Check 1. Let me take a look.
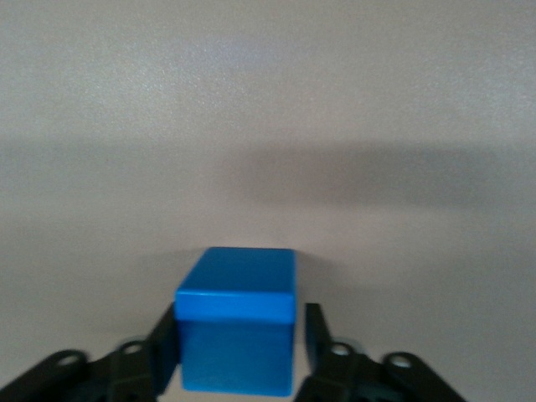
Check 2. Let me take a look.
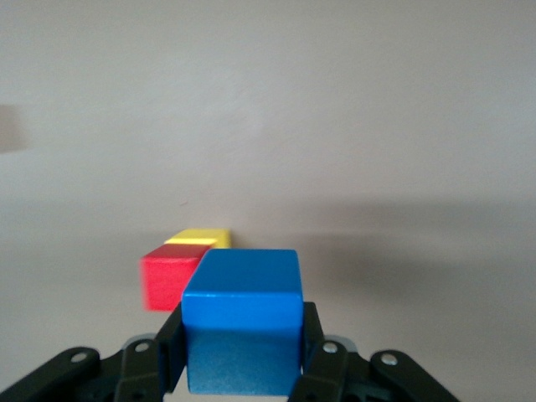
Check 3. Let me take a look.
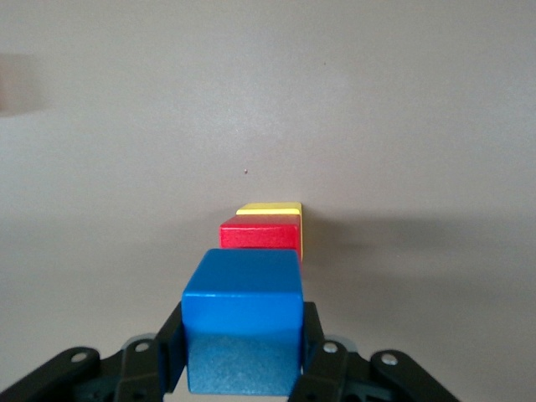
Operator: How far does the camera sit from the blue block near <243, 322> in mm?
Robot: 131
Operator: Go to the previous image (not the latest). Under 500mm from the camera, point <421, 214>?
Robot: yes
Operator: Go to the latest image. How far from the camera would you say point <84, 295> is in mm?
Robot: 321
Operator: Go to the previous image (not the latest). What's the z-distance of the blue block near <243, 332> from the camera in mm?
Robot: 132
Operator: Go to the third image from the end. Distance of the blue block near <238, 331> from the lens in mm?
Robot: 128
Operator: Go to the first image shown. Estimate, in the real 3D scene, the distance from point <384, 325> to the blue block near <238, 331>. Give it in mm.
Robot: 88
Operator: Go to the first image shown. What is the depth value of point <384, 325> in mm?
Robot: 173
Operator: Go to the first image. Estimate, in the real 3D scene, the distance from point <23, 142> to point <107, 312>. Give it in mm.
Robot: 101
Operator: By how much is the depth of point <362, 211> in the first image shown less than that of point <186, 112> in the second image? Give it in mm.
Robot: 180
